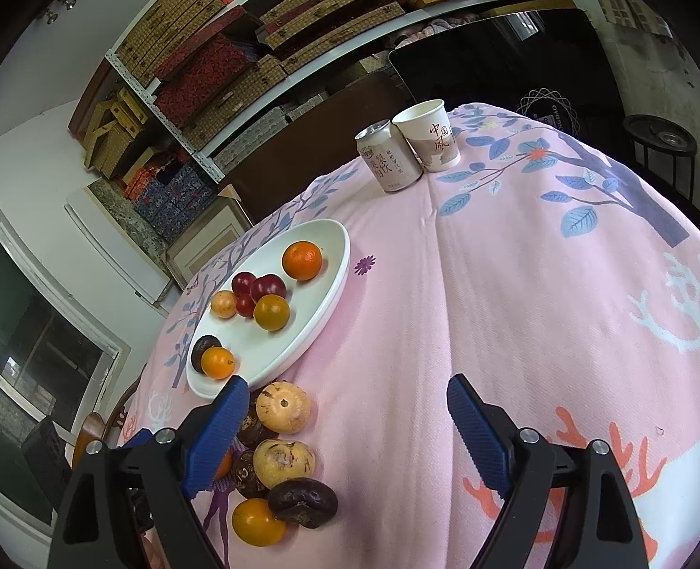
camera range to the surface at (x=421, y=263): 24.2 centimeters
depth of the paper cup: 29.8 centimeters
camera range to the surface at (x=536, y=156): 22.4 centimeters
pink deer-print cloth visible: Yes
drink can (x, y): (x=389, y=157)
